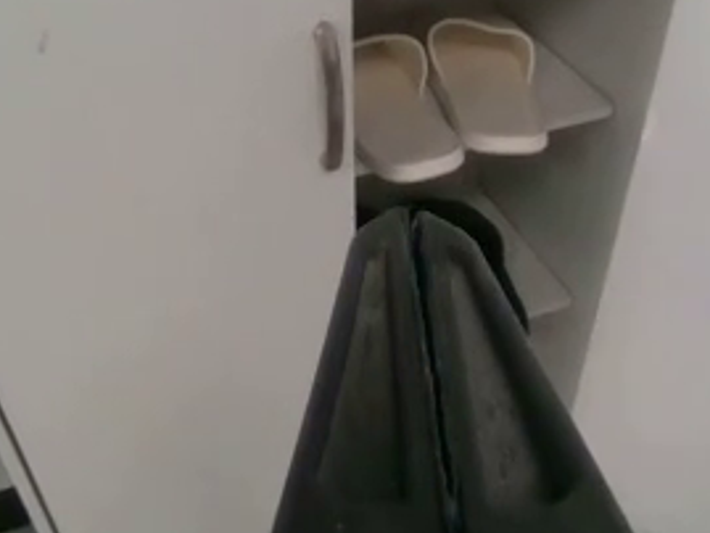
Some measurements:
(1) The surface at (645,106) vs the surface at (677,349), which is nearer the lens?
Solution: surface at (645,106)
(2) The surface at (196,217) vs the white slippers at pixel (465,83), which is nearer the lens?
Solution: surface at (196,217)
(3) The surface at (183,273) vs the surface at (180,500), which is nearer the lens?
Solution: surface at (183,273)
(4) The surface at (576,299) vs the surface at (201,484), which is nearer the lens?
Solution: surface at (201,484)
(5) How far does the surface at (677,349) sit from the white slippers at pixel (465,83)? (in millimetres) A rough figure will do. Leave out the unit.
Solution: 330
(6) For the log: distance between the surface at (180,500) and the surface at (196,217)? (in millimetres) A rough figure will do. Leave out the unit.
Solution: 292
